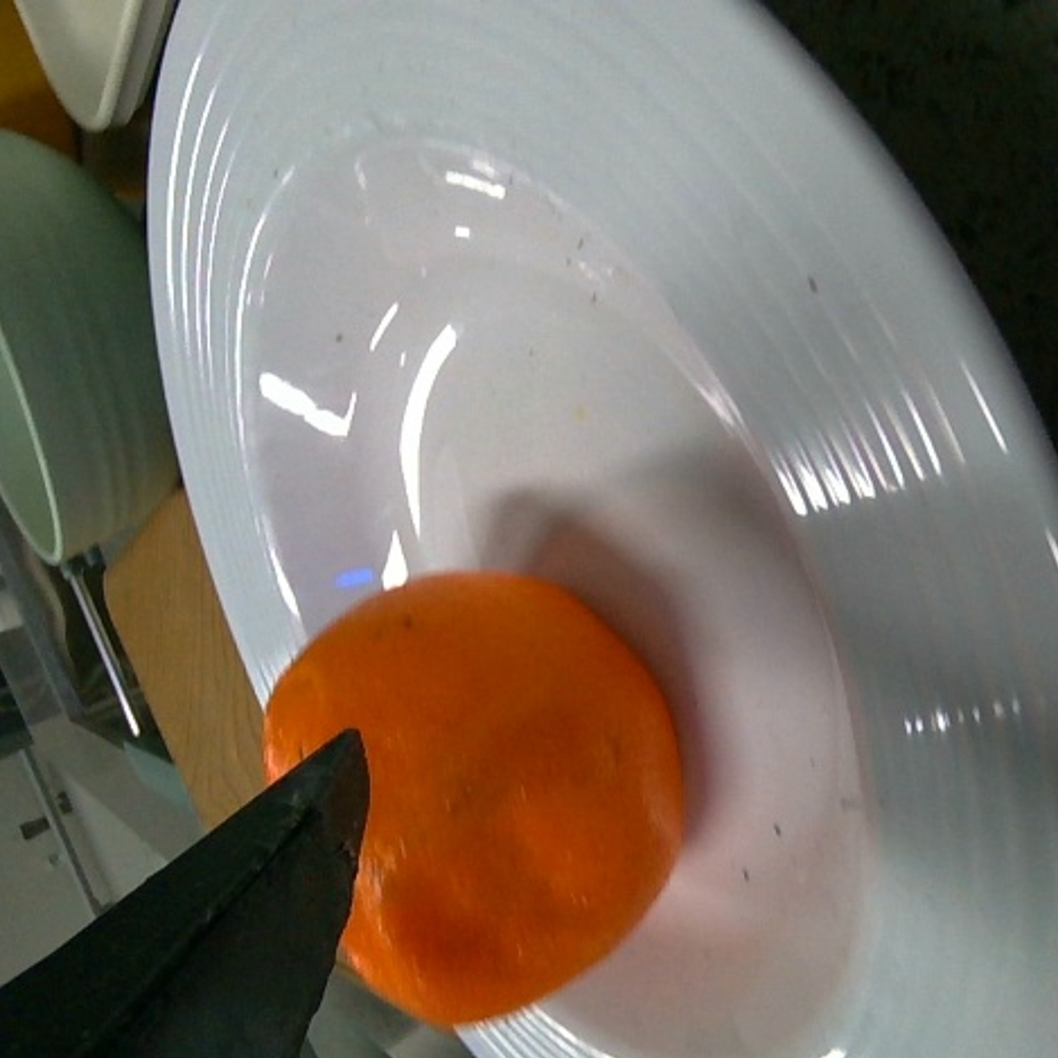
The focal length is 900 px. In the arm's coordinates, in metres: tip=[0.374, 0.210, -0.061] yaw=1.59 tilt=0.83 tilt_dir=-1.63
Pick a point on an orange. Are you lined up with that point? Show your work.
Orange: at (524, 817)
Going straight down, the gripper lands at: (855, 666)
Offset right in the picture ≈ -0.027 m
Offset up in the picture ≈ -0.024 m
Picture right, in the arm's axes = (cos(yaw), sin(yaw)) = (cos(1.59), sin(1.59)) = (-0.019, 1.000)
Picture up, in the arm's axes = (-sin(yaw), cos(yaw)) = (-1.000, -0.019)
Move = offset right × picture right + offset up × picture up = -0.027 × (-0.019, 1.000) + (-0.024) × (-1.000, -0.019) = (0.025, -0.027) m
Goal = tip + move = (0.374, 0.210) + (0.025, -0.027) = (0.399, 0.183) m
Distance to move = √(0.025² + (-0.027)²) = 0.037 m
Lined up (within 0.02 m)? 0.037 ≥ 0.02, so no
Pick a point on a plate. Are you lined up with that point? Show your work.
Plate: at (549, 287)
Going straight down, the gripper lands at: (855, 666)
Offset right in the picture ≈ -0.059 m
Offset up in the picture ≈ 0.039 m
Picture right, in the arm's axes = (cos(yaw), sin(yaw)) = (cos(1.59), sin(1.59)) = (-0.019, 1.000)
Picture up, in the arm's axes = (-sin(yaw), cos(yaw)) = (-1.000, -0.019)
Move = offset right × picture right + offset up × picture up = -0.059 × (-0.019, 1.000) + 0.039 × (-1.000, -0.019) = (-0.038, -0.060) m
Goal = tip + move = (0.374, 0.210) + (-0.038, -0.060) = (0.336, 0.150) m
Distance to move = √((-0.038)² + (-0.060)²) = 0.071 m
Lined up (within 0.02 m)? 0.071 ≥ 0.02, so no
